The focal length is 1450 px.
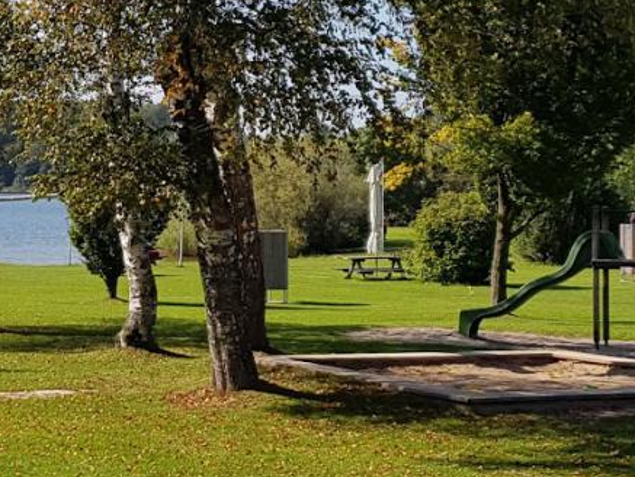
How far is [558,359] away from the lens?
68.3ft

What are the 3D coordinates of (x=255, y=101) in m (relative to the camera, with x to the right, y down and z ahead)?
(-0.64, -1.41, 14.94)

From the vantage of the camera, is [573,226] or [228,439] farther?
[573,226]

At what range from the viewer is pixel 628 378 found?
62.6ft

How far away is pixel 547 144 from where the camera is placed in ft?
96.0

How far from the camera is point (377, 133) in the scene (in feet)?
52.6

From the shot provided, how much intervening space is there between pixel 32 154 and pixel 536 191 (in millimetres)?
16129

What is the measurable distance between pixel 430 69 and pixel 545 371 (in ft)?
16.0

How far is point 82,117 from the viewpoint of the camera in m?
15.0

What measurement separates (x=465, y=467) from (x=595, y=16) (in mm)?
7288

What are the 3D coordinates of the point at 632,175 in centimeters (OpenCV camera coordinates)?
(1072, -223, 5256)

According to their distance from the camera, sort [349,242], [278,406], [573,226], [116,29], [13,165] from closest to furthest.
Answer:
[116,29] → [278,406] → [13,165] → [573,226] → [349,242]

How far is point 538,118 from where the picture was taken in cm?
2933

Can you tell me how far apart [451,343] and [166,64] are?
10.3 meters

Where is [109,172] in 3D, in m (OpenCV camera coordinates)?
(-2.14, -0.68, 14.85)

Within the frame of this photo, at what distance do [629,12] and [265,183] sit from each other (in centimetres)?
4119

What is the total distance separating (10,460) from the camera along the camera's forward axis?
1273cm

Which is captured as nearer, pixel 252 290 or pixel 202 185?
pixel 202 185

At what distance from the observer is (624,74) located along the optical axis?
28.3m

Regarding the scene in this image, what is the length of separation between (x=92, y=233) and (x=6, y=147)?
18.0 feet

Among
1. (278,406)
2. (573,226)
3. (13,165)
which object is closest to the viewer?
(278,406)

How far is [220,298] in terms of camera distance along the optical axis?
16.5m
